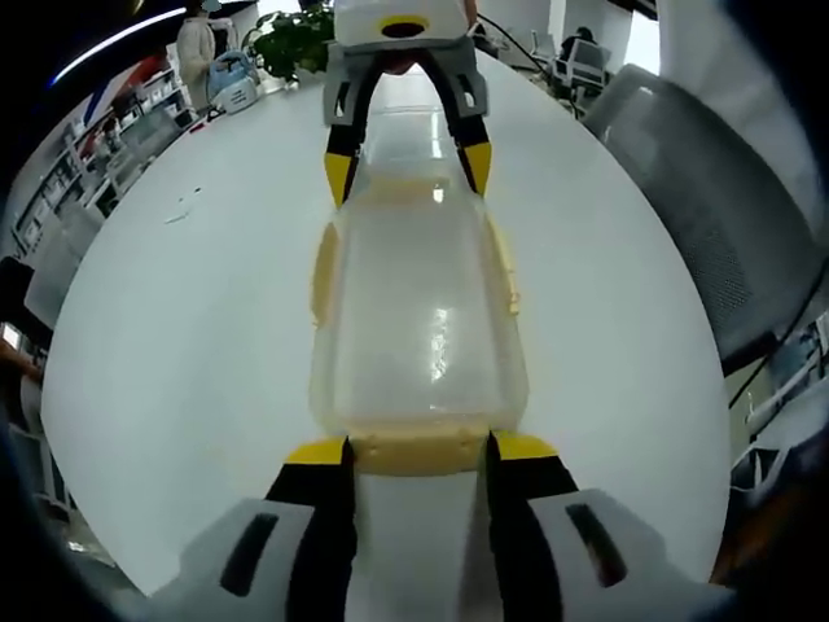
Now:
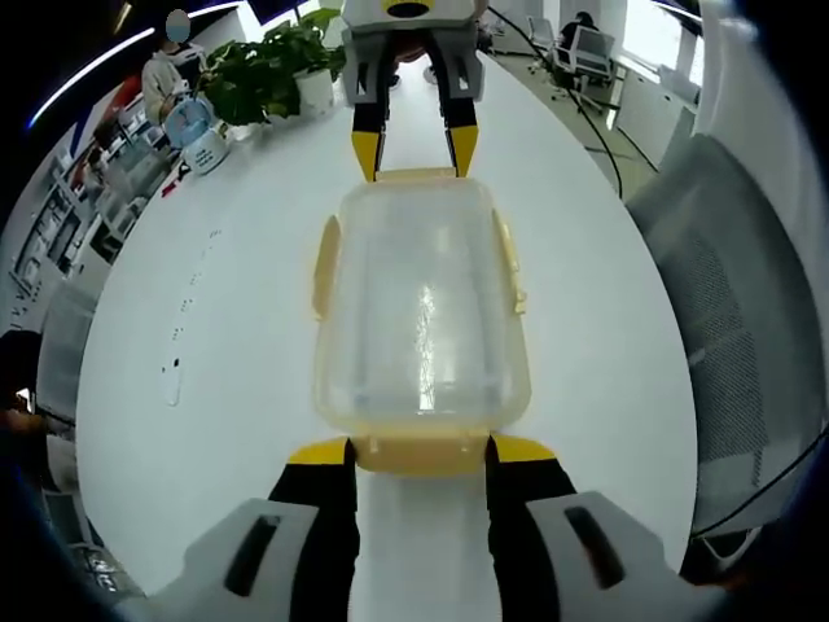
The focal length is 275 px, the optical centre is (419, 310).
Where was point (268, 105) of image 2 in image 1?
[301, 61]
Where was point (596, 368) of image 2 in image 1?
[552, 166]
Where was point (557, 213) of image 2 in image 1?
[518, 111]
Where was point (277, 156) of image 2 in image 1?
[306, 94]
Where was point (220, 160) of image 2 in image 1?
[252, 102]
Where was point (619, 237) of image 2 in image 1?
[570, 127]
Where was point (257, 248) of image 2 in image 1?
[289, 126]
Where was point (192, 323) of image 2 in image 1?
[220, 170]
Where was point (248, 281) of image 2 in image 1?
[279, 139]
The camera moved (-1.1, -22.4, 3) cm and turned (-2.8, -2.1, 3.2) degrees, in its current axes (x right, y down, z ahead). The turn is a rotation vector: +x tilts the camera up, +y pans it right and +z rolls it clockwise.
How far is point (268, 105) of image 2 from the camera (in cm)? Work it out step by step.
In image 1: (301, 61)
Lens distortion: too large to triangulate
Estimated depth ≈ 38.3 cm
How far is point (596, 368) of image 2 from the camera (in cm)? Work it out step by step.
In image 1: (552, 166)
Lens distortion: too large to triangulate
Estimated depth ≈ 19.7 cm
